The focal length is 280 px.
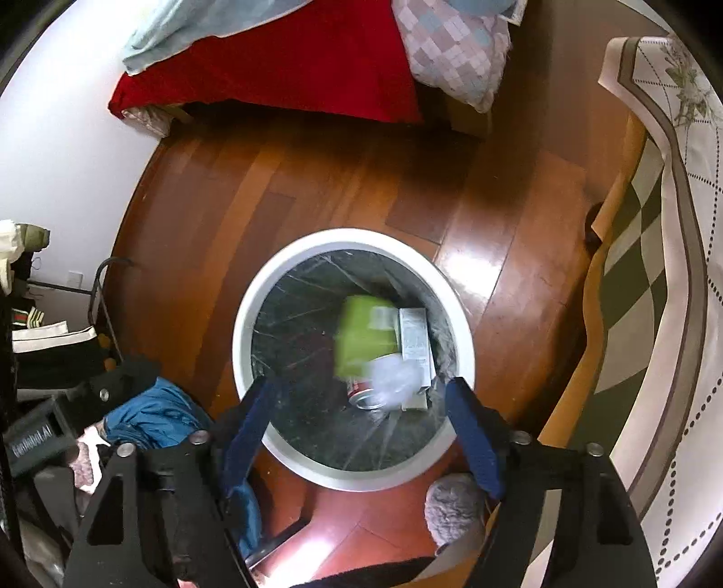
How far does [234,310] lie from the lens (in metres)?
0.670

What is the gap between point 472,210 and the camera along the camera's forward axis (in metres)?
0.476

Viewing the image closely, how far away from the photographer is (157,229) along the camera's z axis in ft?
3.016

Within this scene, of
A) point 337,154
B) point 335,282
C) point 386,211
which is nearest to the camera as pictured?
point 335,282

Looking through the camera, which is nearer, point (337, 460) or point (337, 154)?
point (337, 460)

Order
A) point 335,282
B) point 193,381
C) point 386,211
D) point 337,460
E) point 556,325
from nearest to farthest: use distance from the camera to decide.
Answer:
point 337,460, point 335,282, point 556,325, point 386,211, point 193,381

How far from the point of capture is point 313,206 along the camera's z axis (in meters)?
0.612

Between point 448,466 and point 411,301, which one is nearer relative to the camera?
point 411,301

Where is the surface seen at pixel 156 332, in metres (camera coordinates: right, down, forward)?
(-0.746, 0.089, 0.824)

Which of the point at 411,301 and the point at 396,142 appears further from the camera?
the point at 396,142

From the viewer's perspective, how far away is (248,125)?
77.0 cm

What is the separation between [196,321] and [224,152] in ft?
1.949

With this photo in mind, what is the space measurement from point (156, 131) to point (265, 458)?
153.3cm

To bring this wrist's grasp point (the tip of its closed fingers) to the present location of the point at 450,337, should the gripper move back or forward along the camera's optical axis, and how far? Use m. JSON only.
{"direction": "forward", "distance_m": 0.088}

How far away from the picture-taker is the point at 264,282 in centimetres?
28.4

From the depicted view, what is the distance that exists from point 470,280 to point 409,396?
0.240m

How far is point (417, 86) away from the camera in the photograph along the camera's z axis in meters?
0.349

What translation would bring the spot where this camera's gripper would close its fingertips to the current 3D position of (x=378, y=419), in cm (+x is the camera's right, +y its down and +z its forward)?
(2.4, 11.7, 23.6)

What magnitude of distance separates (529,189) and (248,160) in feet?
2.537

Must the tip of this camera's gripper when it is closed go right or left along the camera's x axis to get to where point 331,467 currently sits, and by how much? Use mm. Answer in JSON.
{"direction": "left", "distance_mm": 31}

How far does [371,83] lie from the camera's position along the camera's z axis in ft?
1.179

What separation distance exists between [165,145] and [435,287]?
1.605 metres

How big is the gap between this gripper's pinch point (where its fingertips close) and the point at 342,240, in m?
0.162

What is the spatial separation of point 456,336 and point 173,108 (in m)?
1.578

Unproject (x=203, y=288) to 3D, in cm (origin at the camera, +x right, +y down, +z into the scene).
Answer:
(-46.4, -5.8, 73.3)

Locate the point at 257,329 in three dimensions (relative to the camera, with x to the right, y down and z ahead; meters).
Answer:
(-0.119, 0.025, 0.307)

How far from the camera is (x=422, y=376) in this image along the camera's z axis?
341 mm
